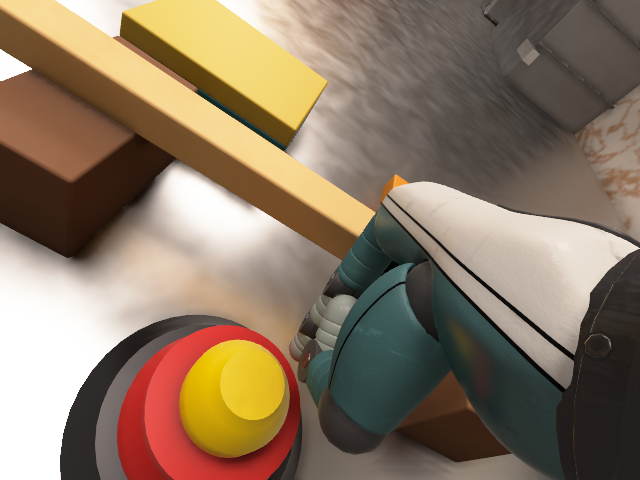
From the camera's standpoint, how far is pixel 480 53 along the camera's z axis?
1286mm

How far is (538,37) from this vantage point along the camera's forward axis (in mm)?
1188

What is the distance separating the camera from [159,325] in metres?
0.20

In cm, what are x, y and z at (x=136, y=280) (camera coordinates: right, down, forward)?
(-11.5, 2.5, 22.4)

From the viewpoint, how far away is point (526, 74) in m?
1.23

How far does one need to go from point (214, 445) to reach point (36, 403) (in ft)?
0.34

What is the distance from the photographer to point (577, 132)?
131.2 centimetres

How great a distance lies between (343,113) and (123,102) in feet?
1.14

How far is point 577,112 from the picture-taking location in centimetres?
127.0

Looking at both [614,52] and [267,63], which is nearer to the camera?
[267,63]

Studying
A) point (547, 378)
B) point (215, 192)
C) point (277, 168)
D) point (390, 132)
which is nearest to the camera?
point (547, 378)

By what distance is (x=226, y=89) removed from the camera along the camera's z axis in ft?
0.98

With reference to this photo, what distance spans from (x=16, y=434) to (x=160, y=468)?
0.08 meters

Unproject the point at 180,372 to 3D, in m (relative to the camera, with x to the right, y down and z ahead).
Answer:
(-0.059, 0.056, 0.152)

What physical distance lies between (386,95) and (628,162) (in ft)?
2.96

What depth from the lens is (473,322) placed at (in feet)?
0.22

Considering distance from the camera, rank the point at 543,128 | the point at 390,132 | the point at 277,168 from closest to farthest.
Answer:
the point at 277,168 → the point at 390,132 → the point at 543,128

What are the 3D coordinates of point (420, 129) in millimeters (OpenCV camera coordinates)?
(168, -185, 599)

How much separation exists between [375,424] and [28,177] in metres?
0.19

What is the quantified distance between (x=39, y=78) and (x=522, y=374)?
0.24 metres

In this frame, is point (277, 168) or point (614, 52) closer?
point (277, 168)

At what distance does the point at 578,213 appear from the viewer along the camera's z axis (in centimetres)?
79.3

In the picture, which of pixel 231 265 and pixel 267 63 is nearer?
pixel 231 265
